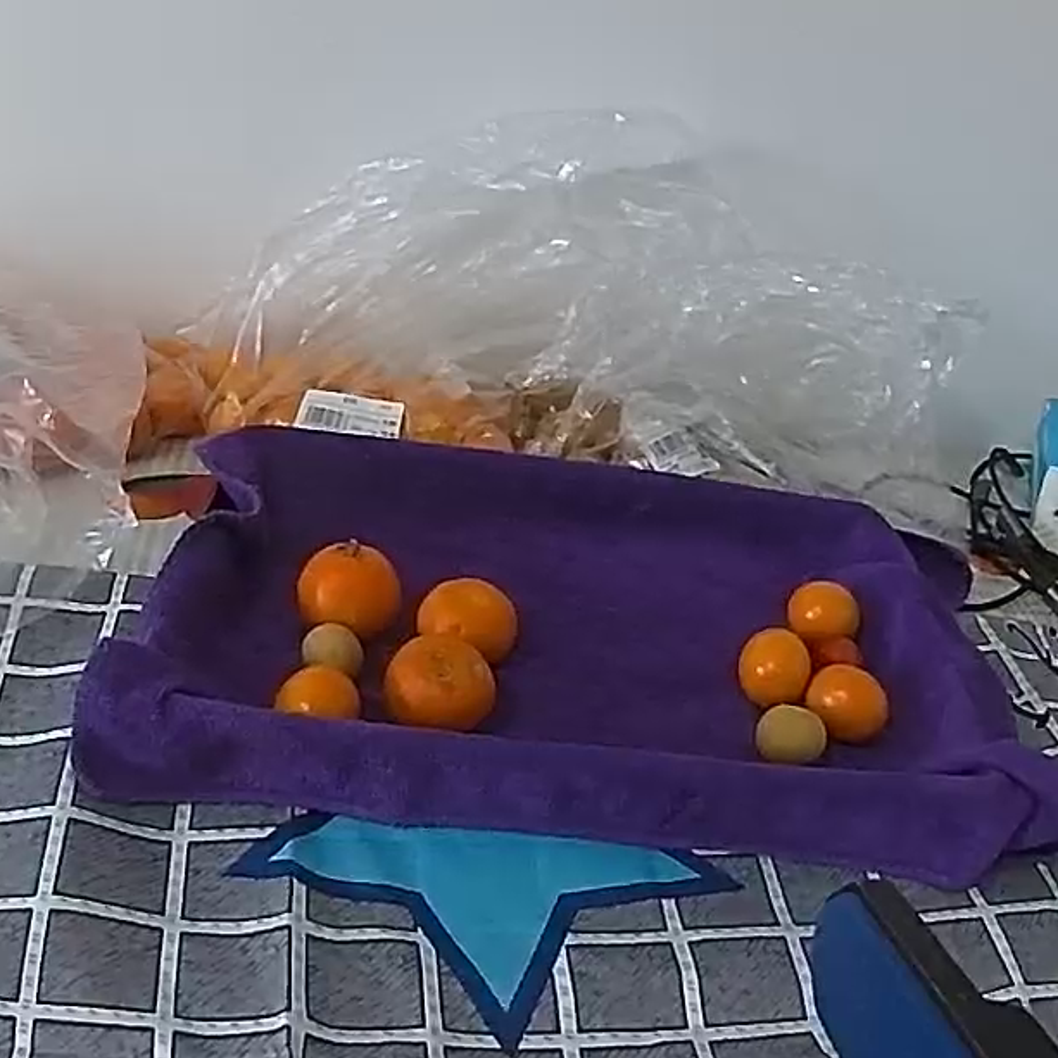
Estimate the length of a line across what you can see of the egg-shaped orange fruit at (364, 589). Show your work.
True span ≈ 4.3 cm
Edges: (298, 573), (401, 599)
Apparent span = √((401 - 298)² + (599 - 573)²) = 106 px
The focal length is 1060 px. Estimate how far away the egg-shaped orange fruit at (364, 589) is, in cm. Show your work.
Depth = focal length · true span / apparent span = 1060 · 4.3 / 106 = 43.0 cm
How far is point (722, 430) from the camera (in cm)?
55.2
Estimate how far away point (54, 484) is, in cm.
46.5
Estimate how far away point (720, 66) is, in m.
0.553
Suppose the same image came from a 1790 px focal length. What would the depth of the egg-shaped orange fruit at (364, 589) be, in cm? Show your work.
Depth = focal length · true span / apparent span = 1790 · 4.3 / 106 = 72.6 cm
